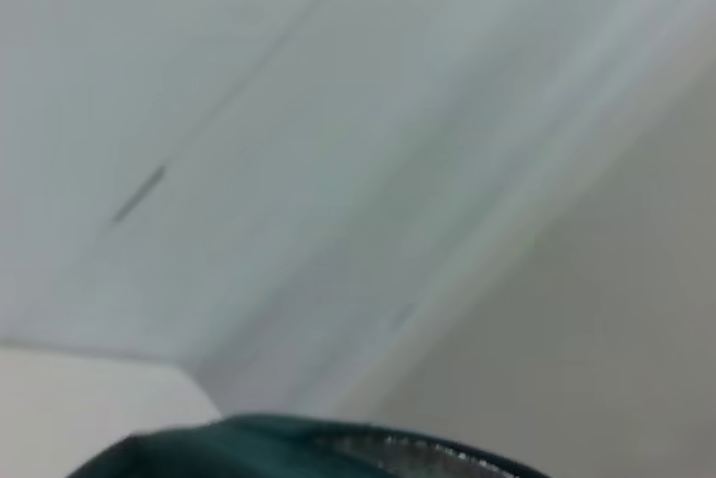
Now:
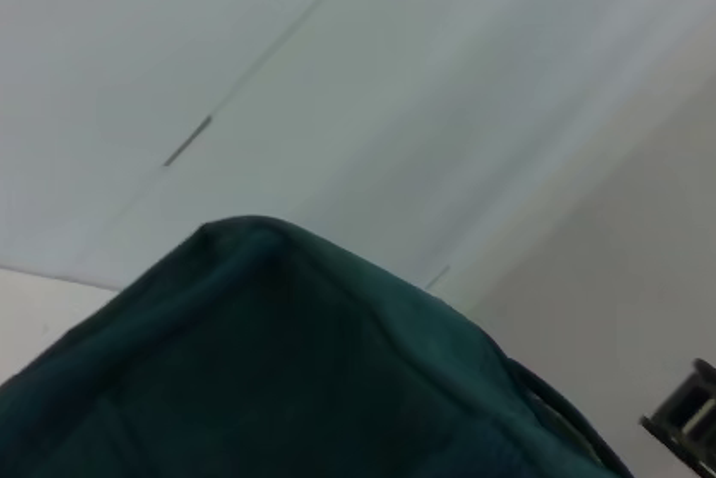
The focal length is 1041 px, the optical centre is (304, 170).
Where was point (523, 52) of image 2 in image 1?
[494, 84]
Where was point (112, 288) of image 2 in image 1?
[59, 344]
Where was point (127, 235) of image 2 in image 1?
[75, 290]
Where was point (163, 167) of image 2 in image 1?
[114, 219]
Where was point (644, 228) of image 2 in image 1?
[613, 253]
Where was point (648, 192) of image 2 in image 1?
[617, 217]
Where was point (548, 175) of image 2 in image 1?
[518, 203]
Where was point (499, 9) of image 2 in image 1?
[470, 43]
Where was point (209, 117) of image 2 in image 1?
[163, 166]
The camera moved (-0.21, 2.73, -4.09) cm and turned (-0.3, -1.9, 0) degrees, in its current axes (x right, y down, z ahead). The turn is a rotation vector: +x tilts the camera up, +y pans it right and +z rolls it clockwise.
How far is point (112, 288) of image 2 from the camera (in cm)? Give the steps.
Same point in image 1: (59, 344)
Lens distortion: small
With the camera's turn undone = (59, 344) rotated by (0.3, 1.9, 0) degrees = (95, 337)
Parallax in y = 337 − 288 = 49 px
Pixels from centre = 337 − 170 = 167 px
Depth = (focal length × move down − pixels from centre × move ahead) ÷ parallax = (1041 × 2.73 − 167 × (-4.09)) ÷ 49 = (2841.93 − (-683.03)) ÷ 49 = 3524.96 ÷ 49 = 71.9 cm
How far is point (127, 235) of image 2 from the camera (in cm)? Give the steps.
Same point in image 1: (75, 290)
Lens distortion: small
With the camera's turn undone = (75, 290) rotated by (0.3, 1.9, 0) degrees = (111, 284)
Parallax in y = 284 − 235 = 49 px
Pixels from centre = 284 − 170 = 114 px
Depth = (focal length × move down − pixels from centre × move ahead) ÷ parallax = (1041 × 2.73 − 114 × (-4.09)) ÷ 49 = (2841.93 − (-466.26)) ÷ 49 = 3308.19 ÷ 49 = 67.5 cm
